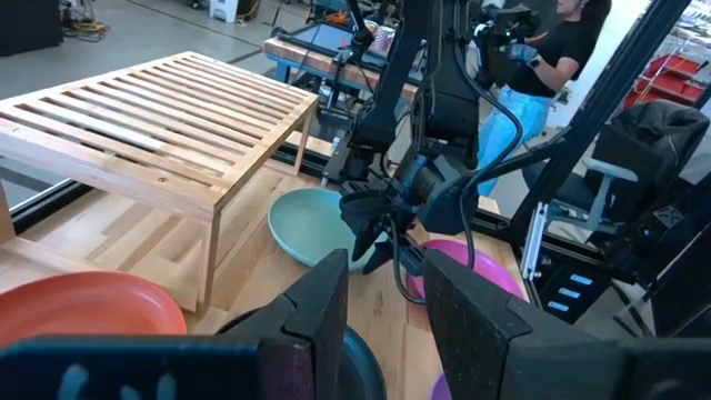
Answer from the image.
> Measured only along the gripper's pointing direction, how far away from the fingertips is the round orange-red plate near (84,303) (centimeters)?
22.4 cm
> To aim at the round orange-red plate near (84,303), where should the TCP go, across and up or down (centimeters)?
Left 30.3 cm, down 17.6 cm
